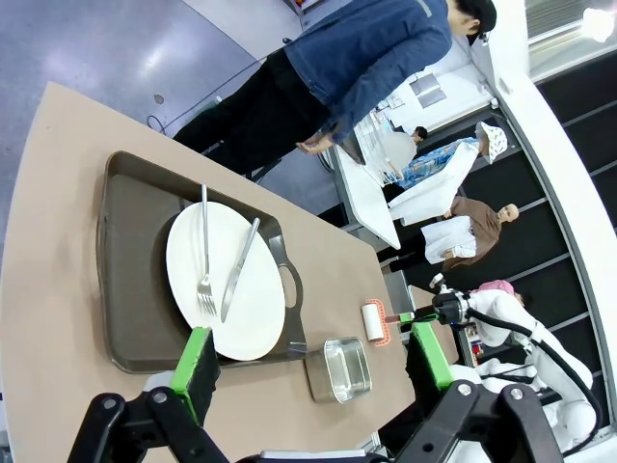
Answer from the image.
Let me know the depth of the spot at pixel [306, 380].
62.1 centimetres
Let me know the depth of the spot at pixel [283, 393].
55.4 centimetres
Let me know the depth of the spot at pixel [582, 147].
315.6 centimetres
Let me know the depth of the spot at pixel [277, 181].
270.3 centimetres
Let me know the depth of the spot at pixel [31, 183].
30.6 centimetres
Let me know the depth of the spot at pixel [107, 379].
31.3 centimetres
